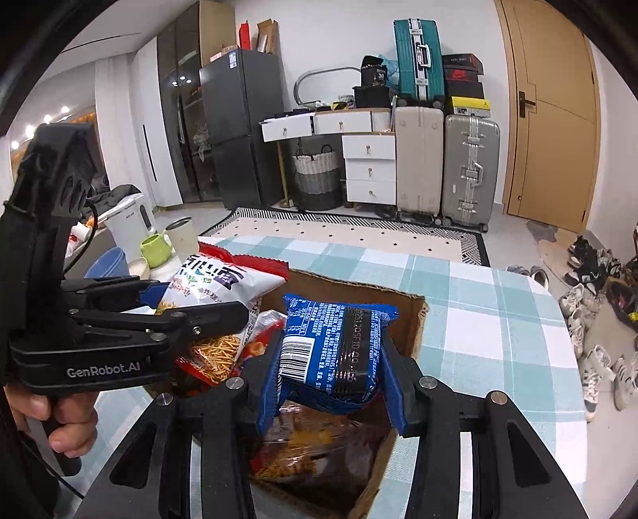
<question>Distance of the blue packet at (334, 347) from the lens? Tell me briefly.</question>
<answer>In camera coordinates, the blue packet at (334, 347) has a depth of 4.2in.</answer>
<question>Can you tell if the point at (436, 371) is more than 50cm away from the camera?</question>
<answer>no</answer>
